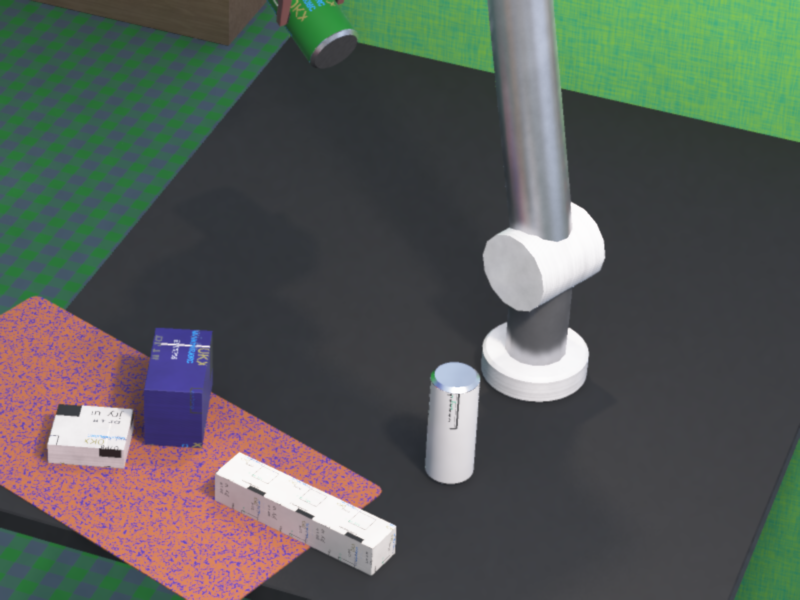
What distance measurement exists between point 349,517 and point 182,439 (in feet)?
0.801

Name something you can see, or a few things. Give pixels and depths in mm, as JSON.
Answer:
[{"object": "box", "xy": [305, 513], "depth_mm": 2834}]

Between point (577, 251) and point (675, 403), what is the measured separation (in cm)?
22.7

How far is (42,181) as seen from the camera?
5.049 metres

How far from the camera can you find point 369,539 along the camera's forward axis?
2805 mm

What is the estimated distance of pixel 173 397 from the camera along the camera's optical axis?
293.6cm

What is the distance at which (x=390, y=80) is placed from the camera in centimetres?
363.4

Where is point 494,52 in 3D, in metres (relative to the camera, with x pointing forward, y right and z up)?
(2.898, 0.102, 0.267)

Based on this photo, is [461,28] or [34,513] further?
[461,28]

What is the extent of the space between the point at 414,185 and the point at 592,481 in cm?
61.1

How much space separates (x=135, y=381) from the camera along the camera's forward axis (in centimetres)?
306.9

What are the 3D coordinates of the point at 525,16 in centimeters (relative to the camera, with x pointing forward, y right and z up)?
(285.6, 13.3, 30.1)

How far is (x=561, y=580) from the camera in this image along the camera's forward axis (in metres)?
2.827

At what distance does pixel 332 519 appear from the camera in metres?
2.828

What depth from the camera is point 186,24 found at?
17.994 ft

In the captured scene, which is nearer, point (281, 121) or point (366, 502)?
point (366, 502)

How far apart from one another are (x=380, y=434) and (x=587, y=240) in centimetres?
31.7

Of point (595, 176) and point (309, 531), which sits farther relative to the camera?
point (595, 176)
